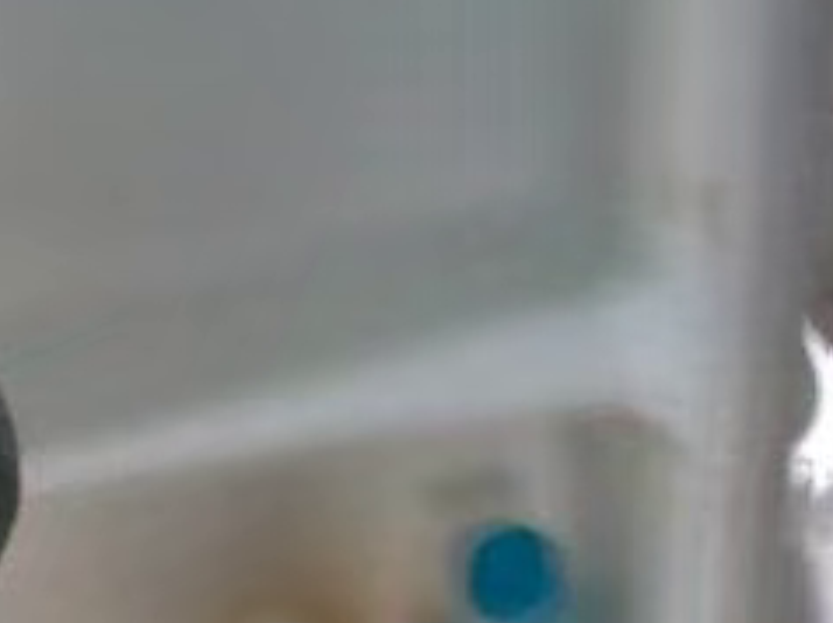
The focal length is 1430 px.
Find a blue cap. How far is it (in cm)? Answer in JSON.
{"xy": [512, 572], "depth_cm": 46.1}
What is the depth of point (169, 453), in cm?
34.2
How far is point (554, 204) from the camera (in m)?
0.35
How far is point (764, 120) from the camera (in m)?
0.28
